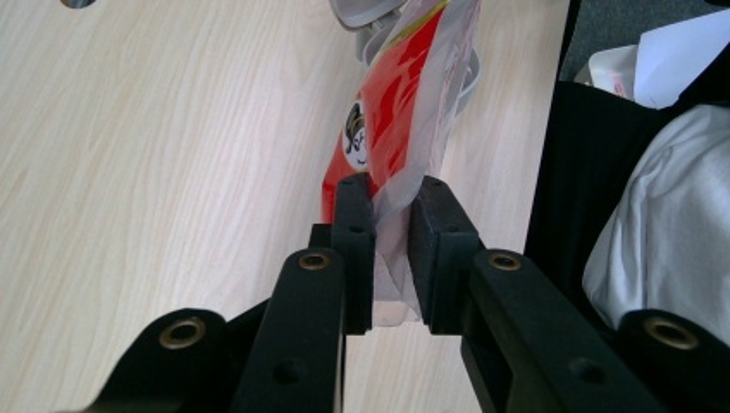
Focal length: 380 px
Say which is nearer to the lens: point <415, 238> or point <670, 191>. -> point <415, 238>
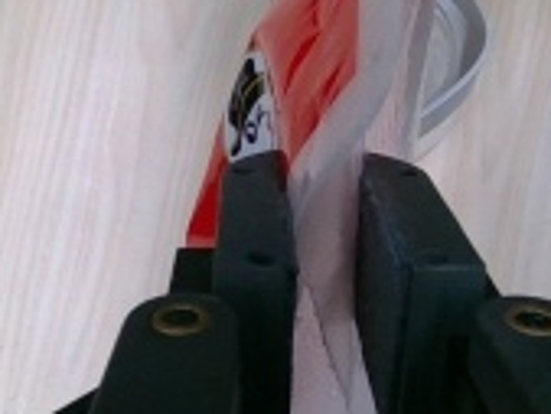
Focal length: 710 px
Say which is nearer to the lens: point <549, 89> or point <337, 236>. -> point <337, 236>
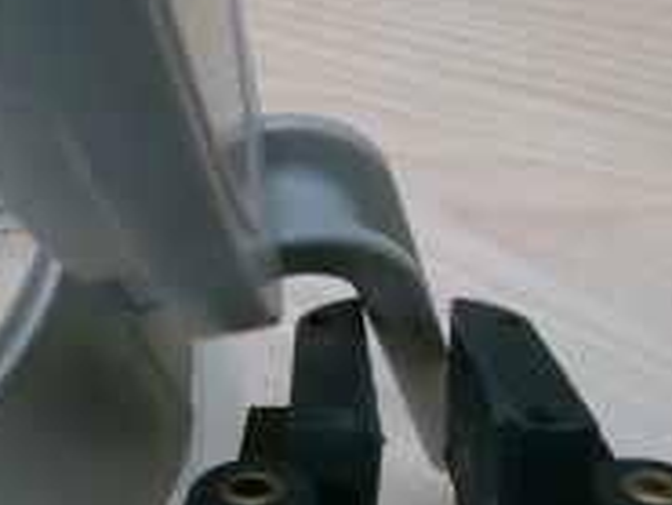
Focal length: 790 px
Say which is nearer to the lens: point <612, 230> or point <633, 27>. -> point <612, 230>
